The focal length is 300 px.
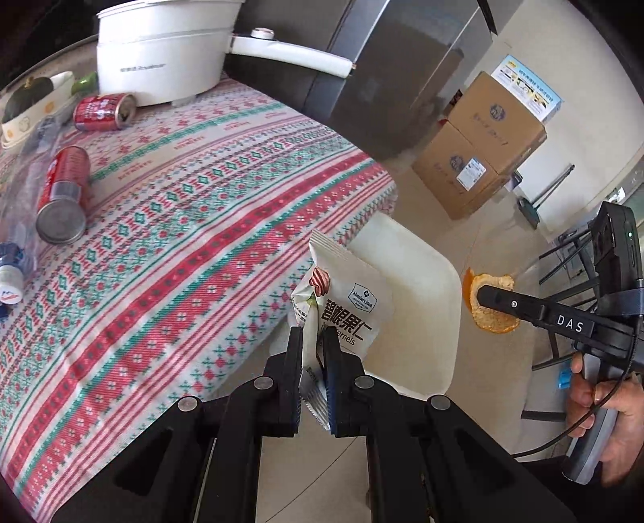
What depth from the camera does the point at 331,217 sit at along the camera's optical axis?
0.781 ft

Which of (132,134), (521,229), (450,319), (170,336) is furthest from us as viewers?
(521,229)

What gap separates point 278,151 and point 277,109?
12.4 cm

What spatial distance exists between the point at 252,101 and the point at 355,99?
0.24m

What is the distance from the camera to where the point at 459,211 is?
3.016ft

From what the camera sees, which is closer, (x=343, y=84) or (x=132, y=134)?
(x=132, y=134)

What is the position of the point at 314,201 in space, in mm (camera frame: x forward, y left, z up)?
(241, 1, 70)

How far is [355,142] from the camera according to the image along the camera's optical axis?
605 millimetres

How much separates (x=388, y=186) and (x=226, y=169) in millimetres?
203

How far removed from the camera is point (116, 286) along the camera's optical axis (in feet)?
0.46

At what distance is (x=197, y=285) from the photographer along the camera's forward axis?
164mm

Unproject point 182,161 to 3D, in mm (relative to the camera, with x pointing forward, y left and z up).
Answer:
(214, 138, 116)

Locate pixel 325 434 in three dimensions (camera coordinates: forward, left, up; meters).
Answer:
(0.419, -0.021, -0.326)

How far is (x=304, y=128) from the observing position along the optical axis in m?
0.31

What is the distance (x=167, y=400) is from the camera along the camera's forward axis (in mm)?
120

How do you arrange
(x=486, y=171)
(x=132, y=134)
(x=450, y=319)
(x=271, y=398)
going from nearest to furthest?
(x=271, y=398), (x=132, y=134), (x=450, y=319), (x=486, y=171)

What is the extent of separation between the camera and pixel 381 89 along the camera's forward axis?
0.45m

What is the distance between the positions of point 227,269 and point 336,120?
442 millimetres

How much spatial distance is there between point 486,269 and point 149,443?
119.3 cm

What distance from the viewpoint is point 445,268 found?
35.9 cm

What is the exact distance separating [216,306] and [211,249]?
4.8 centimetres

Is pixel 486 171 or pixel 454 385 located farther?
pixel 486 171

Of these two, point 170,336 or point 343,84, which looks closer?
point 170,336
